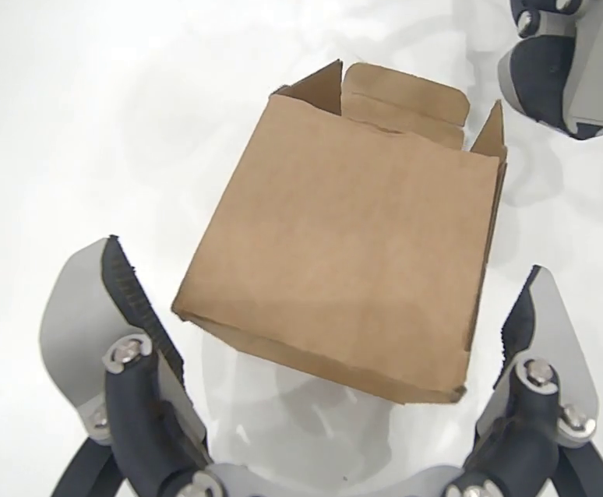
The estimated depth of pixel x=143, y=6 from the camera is 27.2 centimetres.
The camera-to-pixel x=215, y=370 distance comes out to 17.4 centimetres.
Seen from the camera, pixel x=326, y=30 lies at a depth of 25.5 centimetres.
